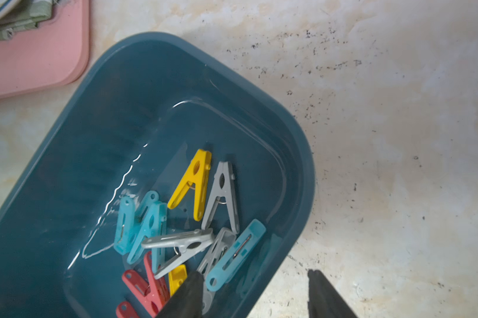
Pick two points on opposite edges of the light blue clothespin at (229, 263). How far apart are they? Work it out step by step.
Real span: about 6.2 cm
Edge pixels: (208, 289), (262, 225)
Span in the image = sqrt((262 - 208)^2 + (289 - 225)^2) = 84 px
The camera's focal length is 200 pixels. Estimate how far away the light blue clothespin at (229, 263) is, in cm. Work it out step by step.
Depth = focal length * real span / span in the image = 200 * 6.2 / 84 = 14.8 cm
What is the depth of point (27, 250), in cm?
15.7
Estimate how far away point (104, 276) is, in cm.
18.6
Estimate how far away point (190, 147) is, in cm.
18.0
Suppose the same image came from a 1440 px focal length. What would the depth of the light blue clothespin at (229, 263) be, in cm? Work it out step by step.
Depth = focal length * real span / span in the image = 1440 * 6.2 / 84 = 106.3 cm
